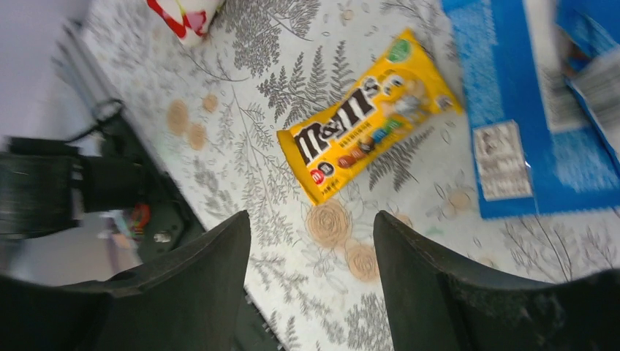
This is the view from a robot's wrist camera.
The camera is separated from the spot at (414, 57) by 19.1 cm.
The camera is separated from the spot at (335, 72) by 24.3 cm.
The camera is separated from the spot at (489, 144) by 18.2 cm.
The camera is separated from the spot at (392, 217) by 13.0 cm.
